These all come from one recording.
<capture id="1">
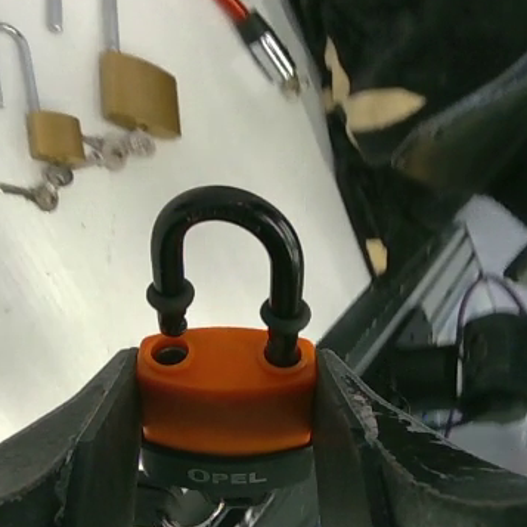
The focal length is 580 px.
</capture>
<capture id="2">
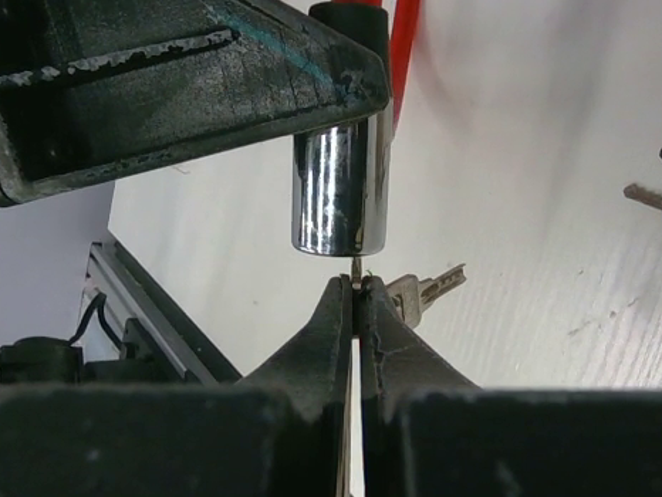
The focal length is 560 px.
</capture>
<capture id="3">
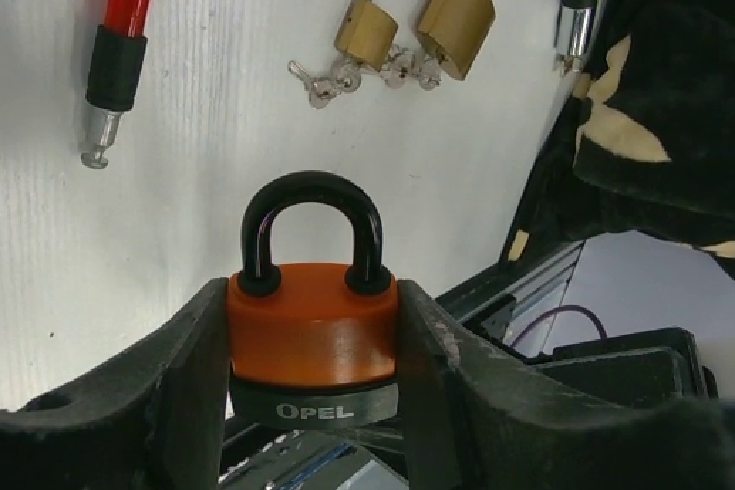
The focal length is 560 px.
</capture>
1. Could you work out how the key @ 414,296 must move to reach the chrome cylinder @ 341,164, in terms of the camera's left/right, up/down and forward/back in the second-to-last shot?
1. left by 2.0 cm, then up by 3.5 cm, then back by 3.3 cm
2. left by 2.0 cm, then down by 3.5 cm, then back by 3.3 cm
1
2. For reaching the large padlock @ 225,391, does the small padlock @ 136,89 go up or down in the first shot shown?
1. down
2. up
1
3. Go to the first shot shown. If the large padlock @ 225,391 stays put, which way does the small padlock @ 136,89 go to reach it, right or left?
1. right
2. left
1
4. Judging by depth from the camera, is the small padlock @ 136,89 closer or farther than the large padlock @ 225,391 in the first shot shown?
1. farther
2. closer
1
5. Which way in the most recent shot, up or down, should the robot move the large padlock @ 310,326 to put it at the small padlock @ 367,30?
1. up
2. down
1
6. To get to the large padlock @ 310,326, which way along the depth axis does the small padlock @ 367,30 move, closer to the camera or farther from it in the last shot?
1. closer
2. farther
1
